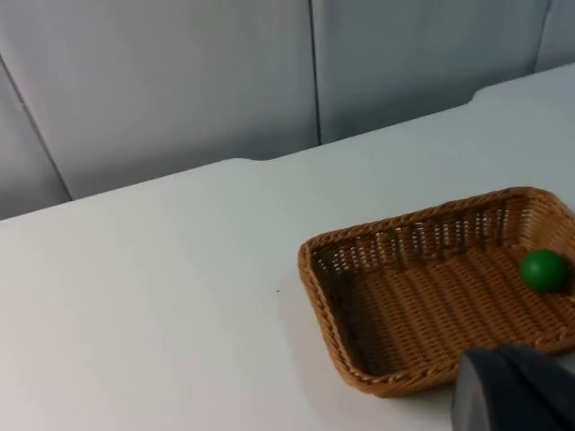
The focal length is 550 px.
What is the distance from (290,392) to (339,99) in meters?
0.486

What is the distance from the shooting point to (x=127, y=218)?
29.33 inches

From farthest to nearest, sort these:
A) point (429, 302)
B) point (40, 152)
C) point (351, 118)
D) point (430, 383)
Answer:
1. point (351, 118)
2. point (40, 152)
3. point (429, 302)
4. point (430, 383)

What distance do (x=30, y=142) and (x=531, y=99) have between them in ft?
2.505

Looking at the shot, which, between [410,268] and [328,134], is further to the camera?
[328,134]

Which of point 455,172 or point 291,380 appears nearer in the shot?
point 291,380

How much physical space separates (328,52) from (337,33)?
2.9cm

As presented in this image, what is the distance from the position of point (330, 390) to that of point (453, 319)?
0.150 m

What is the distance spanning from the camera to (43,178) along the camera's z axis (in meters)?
0.779

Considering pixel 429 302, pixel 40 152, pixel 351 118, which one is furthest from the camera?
pixel 351 118

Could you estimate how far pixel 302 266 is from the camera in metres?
0.584

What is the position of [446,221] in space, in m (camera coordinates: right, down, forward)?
(0.175, -0.005, 0.619)

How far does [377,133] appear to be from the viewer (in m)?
0.862

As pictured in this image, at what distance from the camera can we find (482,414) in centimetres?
10.3

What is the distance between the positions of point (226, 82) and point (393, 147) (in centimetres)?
26.4

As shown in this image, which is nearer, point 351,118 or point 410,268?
point 410,268

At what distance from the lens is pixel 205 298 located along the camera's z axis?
0.632 meters

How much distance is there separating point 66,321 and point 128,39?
34.6 centimetres

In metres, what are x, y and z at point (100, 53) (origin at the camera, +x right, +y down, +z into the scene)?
(-0.236, -0.213, 0.687)

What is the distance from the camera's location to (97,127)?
0.753m

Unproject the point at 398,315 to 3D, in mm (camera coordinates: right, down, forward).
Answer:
(114, 96, 585)

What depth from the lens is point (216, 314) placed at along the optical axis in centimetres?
61.3

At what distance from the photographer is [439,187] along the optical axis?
75.6 centimetres
